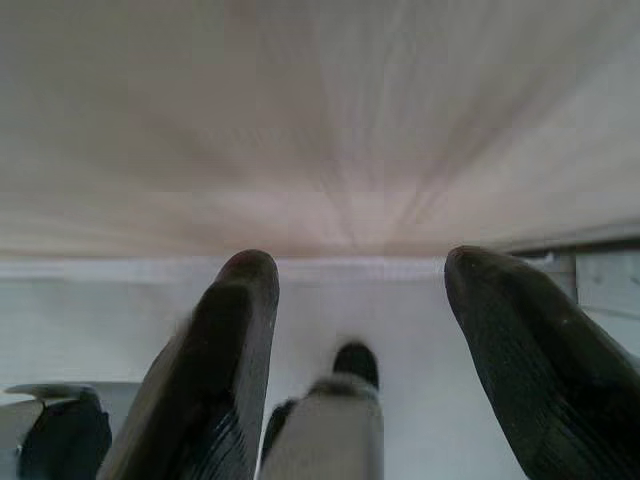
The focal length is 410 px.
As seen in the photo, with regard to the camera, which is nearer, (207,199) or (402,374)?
(207,199)

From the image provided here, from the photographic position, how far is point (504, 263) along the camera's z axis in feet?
0.267

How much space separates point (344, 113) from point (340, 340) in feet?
1.870

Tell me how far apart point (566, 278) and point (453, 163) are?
1.897 feet

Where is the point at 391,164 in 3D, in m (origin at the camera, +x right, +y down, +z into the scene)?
(0.019, -0.019, 0.106)

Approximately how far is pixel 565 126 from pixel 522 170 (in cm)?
2.7

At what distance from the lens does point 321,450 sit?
22.0cm

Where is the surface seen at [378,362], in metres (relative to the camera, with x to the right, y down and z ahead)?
(0.090, 0.194, 0.611)

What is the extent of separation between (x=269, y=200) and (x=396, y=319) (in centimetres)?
51.4

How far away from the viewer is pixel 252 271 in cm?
8.4

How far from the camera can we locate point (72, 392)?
1.212 ft

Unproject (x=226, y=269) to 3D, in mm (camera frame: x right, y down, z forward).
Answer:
(-20, 7, 86)

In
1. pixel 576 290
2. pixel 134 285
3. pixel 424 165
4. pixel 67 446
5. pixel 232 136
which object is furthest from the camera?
pixel 134 285

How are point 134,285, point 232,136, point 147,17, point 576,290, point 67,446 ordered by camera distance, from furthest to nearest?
1. point 134,285
2. point 576,290
3. point 67,446
4. point 232,136
5. point 147,17

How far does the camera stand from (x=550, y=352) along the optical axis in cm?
6.2

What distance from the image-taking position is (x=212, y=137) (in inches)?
3.38

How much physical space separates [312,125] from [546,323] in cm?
5.6

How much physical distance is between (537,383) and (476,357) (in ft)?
0.090

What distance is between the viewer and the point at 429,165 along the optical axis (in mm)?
107

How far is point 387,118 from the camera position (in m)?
0.080

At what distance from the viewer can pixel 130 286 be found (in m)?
0.661

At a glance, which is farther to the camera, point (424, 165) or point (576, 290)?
point (576, 290)

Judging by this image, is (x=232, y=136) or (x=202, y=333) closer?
(x=202, y=333)
